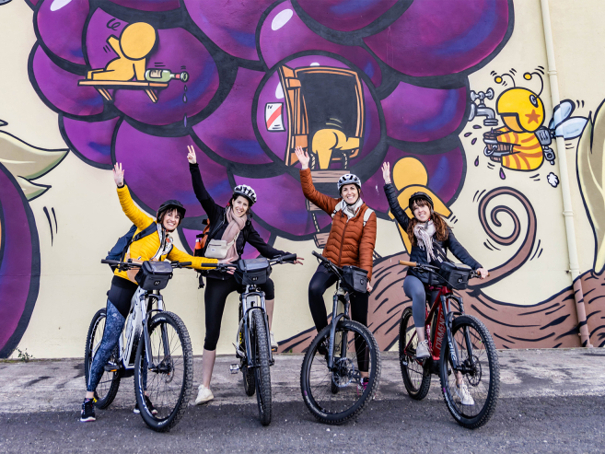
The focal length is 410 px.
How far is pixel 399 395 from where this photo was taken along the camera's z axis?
3753 mm

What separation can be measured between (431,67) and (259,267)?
442 centimetres

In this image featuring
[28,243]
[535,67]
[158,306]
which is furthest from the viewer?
[535,67]

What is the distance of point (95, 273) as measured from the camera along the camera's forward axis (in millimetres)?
5171

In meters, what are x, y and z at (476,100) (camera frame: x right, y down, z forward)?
(2.49, -1.81, 5.95)

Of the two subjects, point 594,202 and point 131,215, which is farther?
point 594,202

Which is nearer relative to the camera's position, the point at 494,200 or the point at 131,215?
the point at 131,215

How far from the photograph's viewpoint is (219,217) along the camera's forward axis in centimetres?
363

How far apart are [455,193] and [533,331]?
6.90 feet

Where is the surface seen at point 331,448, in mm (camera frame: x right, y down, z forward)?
(190, 1447, 2658)

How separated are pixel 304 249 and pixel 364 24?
3.38 meters

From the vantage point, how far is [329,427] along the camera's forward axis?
2959 mm

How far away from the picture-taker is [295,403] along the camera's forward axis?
11.4ft

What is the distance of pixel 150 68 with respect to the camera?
5.58 m

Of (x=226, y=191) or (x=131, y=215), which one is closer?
(x=131, y=215)

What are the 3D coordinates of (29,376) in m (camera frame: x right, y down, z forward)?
(-2.98, 1.63, 4.29)

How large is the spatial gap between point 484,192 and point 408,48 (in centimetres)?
234

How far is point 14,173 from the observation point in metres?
5.20

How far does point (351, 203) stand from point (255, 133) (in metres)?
2.38

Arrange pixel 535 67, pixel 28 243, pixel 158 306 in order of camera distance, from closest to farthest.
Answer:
1. pixel 158 306
2. pixel 28 243
3. pixel 535 67

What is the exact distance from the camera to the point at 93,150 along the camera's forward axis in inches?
211

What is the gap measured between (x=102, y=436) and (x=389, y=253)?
155 inches

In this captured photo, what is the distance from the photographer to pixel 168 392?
2.82 m
